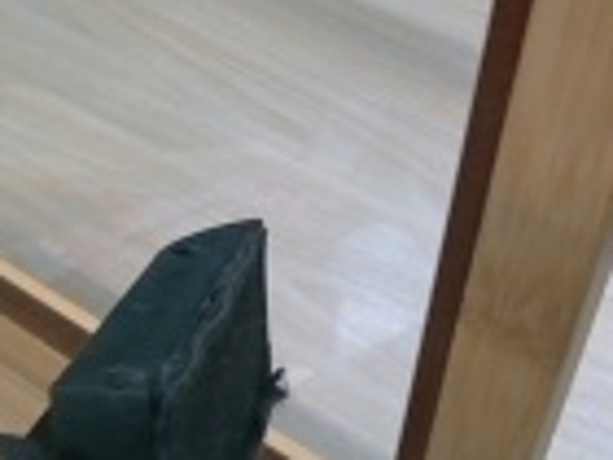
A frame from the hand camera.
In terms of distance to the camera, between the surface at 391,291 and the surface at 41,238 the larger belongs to the surface at 41,238.
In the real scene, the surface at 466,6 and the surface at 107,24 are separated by 0.076 m, point to point.
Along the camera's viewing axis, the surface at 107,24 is 0.184 m out.
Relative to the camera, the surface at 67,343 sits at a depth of 0.231 m.
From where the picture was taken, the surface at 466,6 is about 0.136 m away.
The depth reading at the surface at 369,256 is 0.169 m.
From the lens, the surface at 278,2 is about 0.157 m away.
